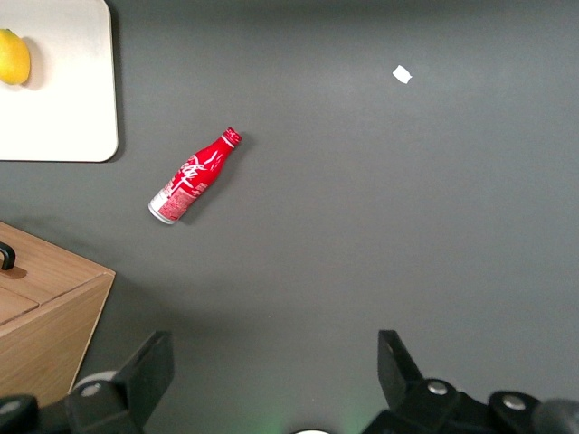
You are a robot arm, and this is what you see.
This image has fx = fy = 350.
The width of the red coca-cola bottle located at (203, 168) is 50 millimetres.
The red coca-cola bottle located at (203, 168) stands 48 millimetres high.
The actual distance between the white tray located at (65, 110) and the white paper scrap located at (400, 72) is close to 560 millimetres.
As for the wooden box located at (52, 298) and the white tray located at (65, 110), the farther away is the white tray.
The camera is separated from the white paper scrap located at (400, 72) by 565 millimetres.
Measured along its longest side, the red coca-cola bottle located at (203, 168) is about 189 millimetres.
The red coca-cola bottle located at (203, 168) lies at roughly 547 millimetres from the camera.
